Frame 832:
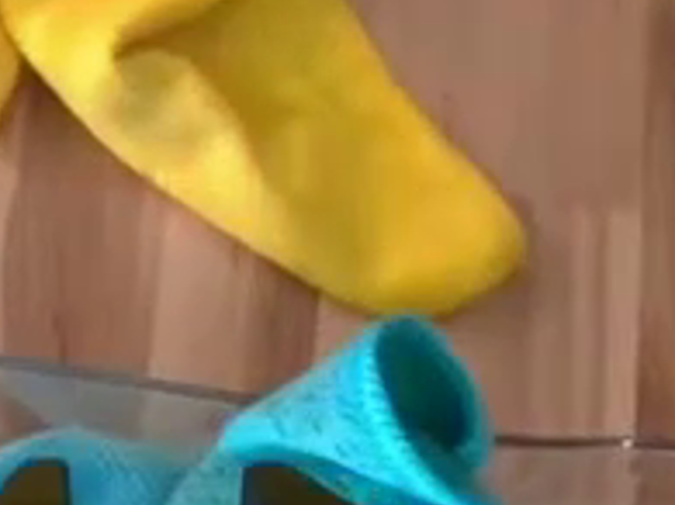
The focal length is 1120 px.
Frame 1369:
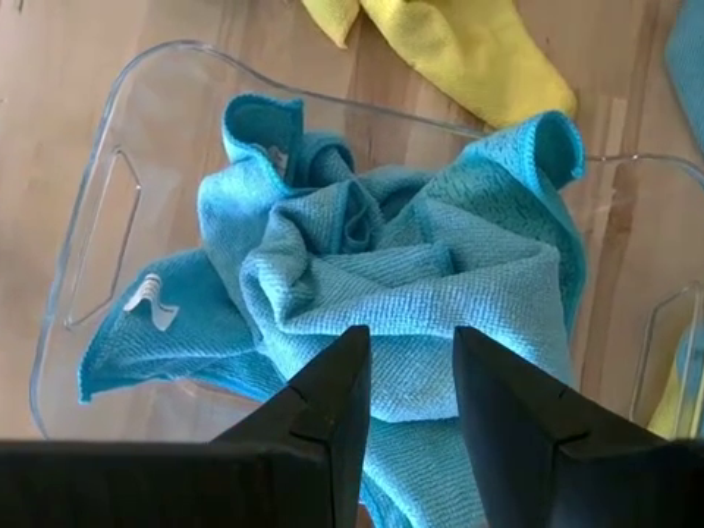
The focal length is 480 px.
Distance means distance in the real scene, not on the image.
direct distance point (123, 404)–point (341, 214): 0.183 m
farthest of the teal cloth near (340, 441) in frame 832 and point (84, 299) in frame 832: point (84, 299) in frame 832
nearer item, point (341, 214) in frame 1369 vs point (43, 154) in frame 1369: point (341, 214) in frame 1369
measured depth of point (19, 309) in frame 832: 0.298 m
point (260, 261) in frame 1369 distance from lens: 0.202 m
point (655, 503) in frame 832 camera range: 0.323 m
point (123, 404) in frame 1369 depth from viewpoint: 0.287 m
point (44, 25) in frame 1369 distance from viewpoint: 0.305 m
